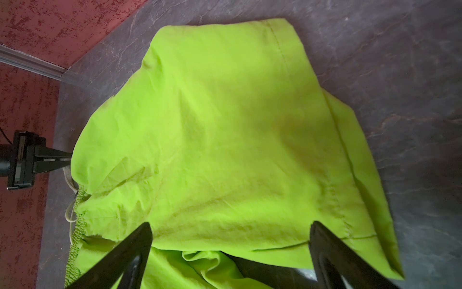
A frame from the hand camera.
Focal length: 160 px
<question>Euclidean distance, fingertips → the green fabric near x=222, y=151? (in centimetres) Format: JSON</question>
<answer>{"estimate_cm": 9.8}</answer>
